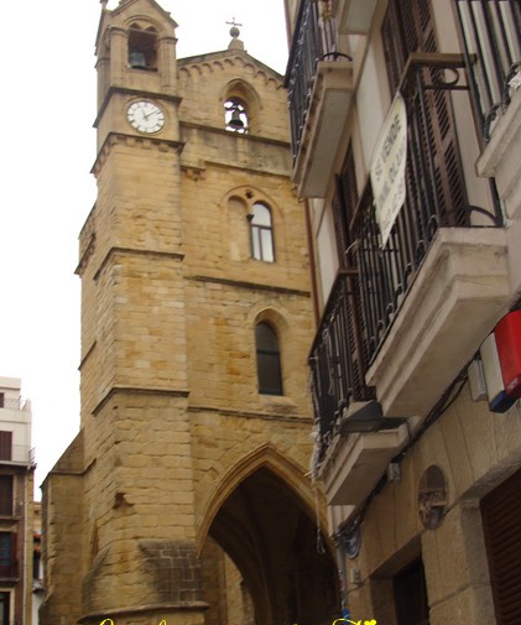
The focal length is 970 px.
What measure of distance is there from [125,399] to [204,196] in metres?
6.19

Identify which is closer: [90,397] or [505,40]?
[505,40]

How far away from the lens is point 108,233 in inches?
810

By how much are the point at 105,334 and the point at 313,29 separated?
12.2 m

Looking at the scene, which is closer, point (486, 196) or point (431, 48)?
point (486, 196)

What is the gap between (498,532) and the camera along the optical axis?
510 cm

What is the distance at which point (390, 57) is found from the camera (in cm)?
683

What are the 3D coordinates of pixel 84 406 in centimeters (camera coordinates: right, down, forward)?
(-402, 215, 2227)

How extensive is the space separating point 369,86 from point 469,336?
3.32 m

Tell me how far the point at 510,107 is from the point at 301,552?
19765mm

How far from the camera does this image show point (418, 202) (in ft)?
16.2

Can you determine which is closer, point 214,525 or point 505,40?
point 505,40

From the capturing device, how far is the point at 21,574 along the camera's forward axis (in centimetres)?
3862

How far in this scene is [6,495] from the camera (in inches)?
1596

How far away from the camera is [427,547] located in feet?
19.0

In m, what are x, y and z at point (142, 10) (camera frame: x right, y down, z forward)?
(-2.85, -7.31, 23.65)

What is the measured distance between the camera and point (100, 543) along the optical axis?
1815cm

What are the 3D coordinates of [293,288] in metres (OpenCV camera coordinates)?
(0.76, -0.54, 22.29)

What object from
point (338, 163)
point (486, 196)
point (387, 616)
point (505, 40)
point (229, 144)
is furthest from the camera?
point (229, 144)

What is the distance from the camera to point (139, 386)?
18.6 m

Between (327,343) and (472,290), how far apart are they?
11.2 feet

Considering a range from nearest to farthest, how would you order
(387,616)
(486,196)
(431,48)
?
(486,196)
(431,48)
(387,616)

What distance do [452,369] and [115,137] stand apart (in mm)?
17131
